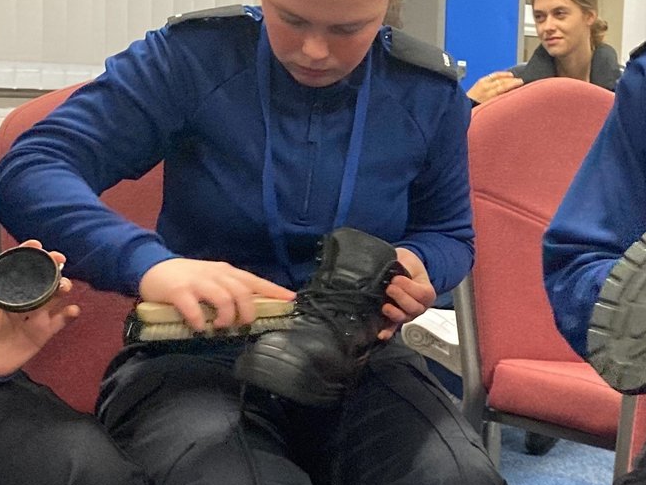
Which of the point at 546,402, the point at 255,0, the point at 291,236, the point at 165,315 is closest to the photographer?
the point at 165,315

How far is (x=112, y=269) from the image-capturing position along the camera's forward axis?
114 centimetres

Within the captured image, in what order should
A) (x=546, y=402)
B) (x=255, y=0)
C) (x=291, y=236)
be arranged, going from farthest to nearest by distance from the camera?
(x=255, y=0), (x=546, y=402), (x=291, y=236)

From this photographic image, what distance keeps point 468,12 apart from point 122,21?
43.5 inches

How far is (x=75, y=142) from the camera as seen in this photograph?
1246mm

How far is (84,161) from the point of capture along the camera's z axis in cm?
125

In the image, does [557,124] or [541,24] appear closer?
[557,124]

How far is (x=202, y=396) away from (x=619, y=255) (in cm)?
43

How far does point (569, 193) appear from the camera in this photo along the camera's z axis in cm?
113

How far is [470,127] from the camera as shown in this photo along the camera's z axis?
1.68 meters

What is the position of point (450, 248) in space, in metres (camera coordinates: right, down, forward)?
(0.15, 0.01, 1.34)

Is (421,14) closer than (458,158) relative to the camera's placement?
No

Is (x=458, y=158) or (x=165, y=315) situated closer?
(x=165, y=315)

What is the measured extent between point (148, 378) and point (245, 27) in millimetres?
425

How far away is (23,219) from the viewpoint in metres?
1.21

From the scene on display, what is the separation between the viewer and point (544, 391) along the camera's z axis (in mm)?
1549

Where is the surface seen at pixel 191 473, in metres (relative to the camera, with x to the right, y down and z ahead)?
(-0.12, 0.21, 1.02)

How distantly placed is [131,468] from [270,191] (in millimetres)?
364

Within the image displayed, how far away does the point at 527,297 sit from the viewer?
5.52 feet

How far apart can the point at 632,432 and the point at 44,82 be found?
212 cm

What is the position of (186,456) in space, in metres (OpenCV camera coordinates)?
(-0.12, 0.20, 1.04)

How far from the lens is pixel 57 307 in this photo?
1.13 m

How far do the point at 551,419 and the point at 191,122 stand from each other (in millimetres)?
654
